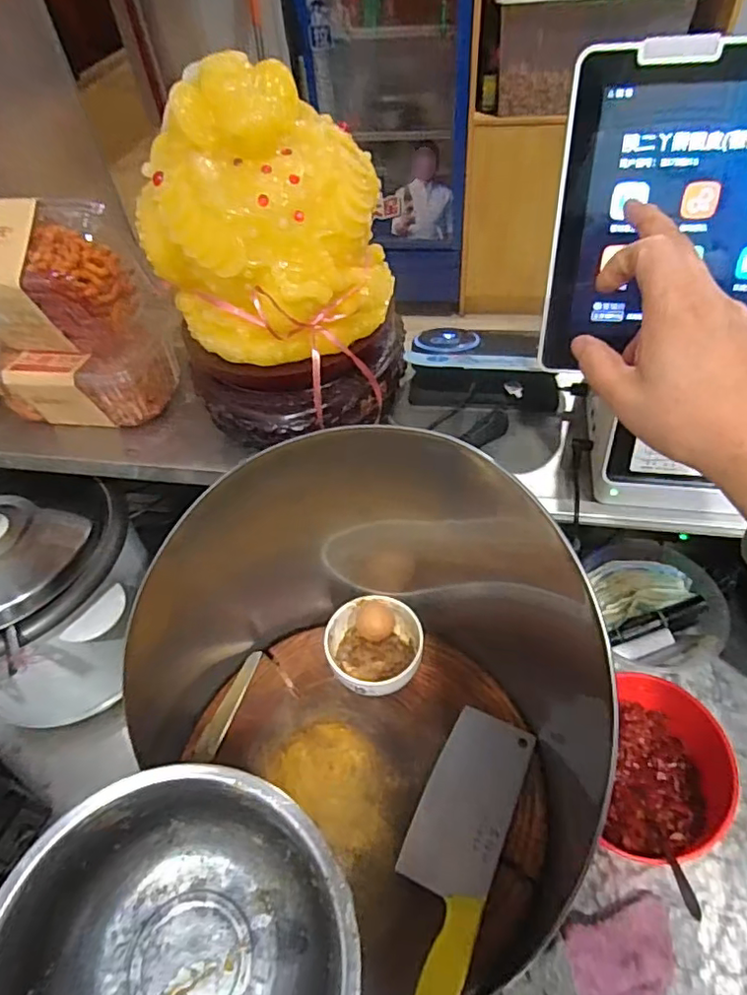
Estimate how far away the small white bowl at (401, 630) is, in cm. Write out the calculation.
Opposite edges: (372, 595), (372, 697)
Physical size ~ 11.4 cm
Apparent size = 697 - 595 = 102 px
Focal length ~ 580 px
Distance from the camera = focal length * physical size / apparent size = 580 * 11.4 / 102 = 64.8 cm
